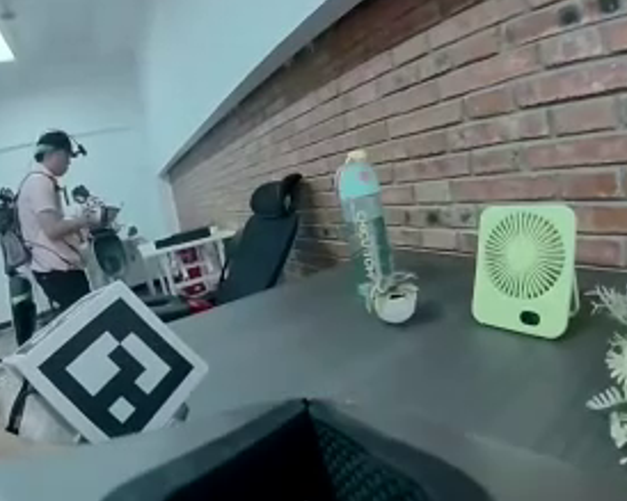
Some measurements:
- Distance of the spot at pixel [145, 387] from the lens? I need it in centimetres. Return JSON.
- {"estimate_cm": 14.3}
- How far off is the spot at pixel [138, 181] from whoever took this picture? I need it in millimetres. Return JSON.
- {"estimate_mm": 4011}
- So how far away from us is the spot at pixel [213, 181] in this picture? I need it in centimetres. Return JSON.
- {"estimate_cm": 245.3}
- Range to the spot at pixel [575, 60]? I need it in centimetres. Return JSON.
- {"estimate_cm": 45.4}
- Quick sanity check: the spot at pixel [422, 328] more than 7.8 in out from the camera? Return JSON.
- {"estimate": true}
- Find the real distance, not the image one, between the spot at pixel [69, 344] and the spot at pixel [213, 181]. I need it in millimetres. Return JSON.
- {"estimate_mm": 2467}
